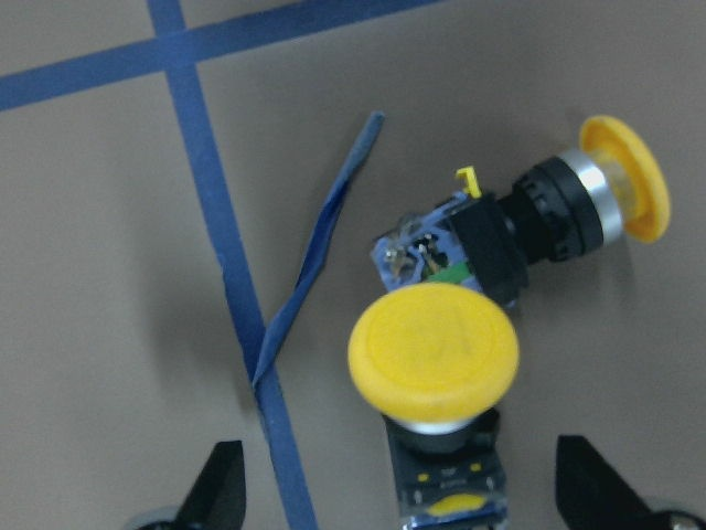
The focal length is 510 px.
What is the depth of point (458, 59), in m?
0.161
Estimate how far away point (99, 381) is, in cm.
17.6
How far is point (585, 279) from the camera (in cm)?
17.2
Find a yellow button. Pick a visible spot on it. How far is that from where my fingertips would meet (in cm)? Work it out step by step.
Where the fingertips would meet: pixel (395, 450), depth ≈ 16.0 cm
Yellow button: pixel (432, 348), depth ≈ 11.3 cm
Ahead = object depth - fingertip depth = 11.3 - 16.0 = -4.7 cm
Right of the fingertips ≈ 0.5 cm
Down from the fingertips ≈ -4.0 cm
Total distance = √(ahead² + right² + down²) = √((-4.7)² + 0.5² + (-4.0)²) = 6.2 cm
